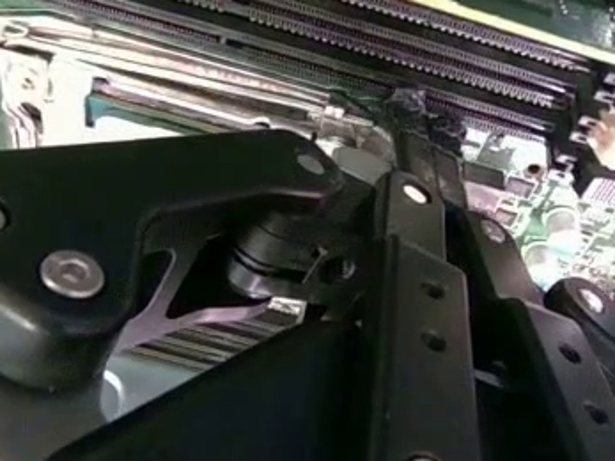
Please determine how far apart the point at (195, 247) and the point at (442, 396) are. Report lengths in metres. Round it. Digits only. 0.04
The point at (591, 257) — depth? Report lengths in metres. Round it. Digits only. 0.17
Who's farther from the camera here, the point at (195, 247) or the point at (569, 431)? point at (195, 247)
